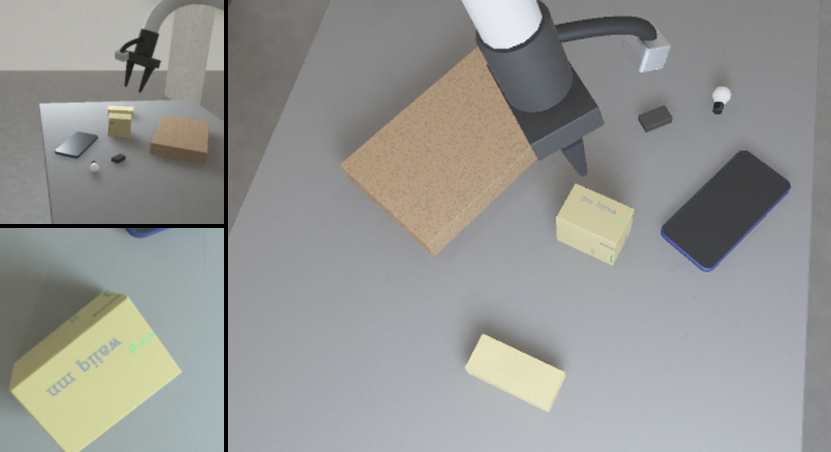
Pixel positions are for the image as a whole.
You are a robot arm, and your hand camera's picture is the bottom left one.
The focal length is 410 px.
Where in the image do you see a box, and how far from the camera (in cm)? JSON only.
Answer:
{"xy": [92, 372], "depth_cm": 19.4}

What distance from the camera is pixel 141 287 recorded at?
0.839ft

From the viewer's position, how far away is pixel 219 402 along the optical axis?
278 mm

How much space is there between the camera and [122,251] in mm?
250

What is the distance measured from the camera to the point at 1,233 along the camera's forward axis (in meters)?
0.236

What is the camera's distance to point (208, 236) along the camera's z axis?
0.259m

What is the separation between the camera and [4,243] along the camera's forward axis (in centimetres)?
23.7

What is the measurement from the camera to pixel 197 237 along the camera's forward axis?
257 mm

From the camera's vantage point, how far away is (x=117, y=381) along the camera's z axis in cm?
19.7
